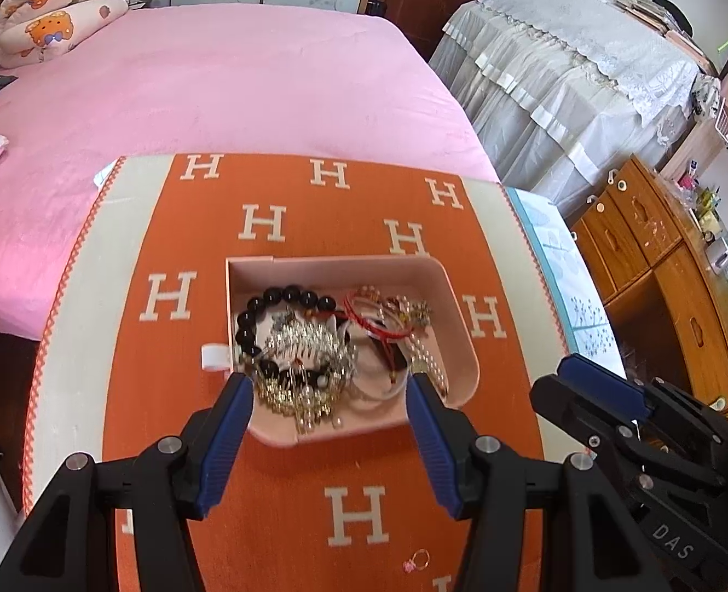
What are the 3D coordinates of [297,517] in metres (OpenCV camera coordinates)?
(-0.043, 0.156, 0.196)

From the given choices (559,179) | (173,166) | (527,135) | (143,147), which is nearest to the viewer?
(173,166)

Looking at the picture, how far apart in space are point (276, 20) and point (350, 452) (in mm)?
1601

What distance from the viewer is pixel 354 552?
0.191 meters

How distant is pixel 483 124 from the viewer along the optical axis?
4.614 feet

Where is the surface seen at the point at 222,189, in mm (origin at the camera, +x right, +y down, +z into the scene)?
(-150, -114, 326)

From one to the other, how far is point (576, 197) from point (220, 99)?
127.8 cm

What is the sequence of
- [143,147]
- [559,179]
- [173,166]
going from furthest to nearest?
1. [559,179]
2. [143,147]
3. [173,166]

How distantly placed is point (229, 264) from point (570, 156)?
4.028 feet

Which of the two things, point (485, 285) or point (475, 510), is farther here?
point (485, 285)

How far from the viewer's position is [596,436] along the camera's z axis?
101 mm

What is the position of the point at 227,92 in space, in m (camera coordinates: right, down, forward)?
(-0.316, -0.490, 0.654)

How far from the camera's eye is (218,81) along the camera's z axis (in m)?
0.676

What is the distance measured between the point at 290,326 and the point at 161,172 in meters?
0.263

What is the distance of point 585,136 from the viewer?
90.1cm

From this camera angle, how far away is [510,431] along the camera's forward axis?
0.892ft

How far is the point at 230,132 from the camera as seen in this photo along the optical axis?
573 mm

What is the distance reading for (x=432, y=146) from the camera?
709 millimetres

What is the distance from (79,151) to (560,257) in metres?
0.894

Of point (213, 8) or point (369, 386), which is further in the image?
point (213, 8)

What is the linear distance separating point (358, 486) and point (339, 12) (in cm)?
196.6

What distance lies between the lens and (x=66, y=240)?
1.221ft

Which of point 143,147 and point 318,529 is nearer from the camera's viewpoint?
point 318,529
